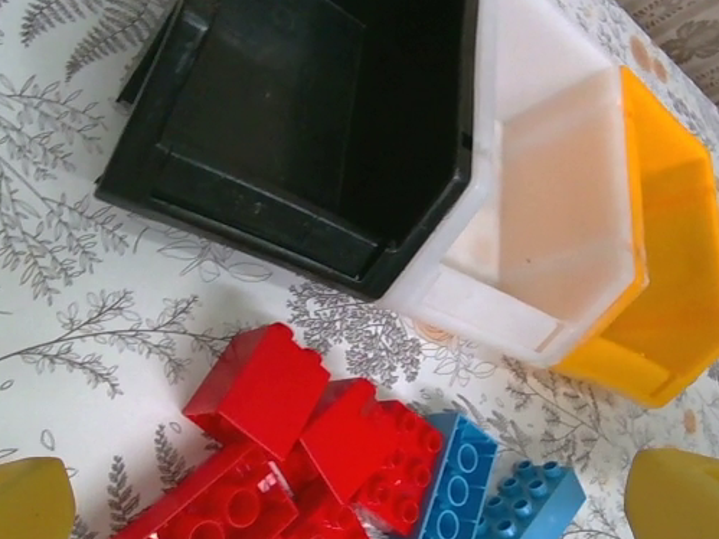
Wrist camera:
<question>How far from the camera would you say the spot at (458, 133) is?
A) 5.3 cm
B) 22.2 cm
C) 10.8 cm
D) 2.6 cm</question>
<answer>B</answer>
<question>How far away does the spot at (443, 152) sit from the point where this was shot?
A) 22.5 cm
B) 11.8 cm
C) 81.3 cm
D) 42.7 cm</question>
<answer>A</answer>
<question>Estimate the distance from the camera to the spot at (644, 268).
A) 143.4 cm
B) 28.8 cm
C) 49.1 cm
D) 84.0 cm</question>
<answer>B</answer>
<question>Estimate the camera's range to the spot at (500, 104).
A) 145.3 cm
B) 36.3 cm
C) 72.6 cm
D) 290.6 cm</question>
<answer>B</answer>
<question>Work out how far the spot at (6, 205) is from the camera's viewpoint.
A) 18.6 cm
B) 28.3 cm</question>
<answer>A</answer>
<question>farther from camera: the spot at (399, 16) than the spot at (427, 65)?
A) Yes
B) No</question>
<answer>A</answer>
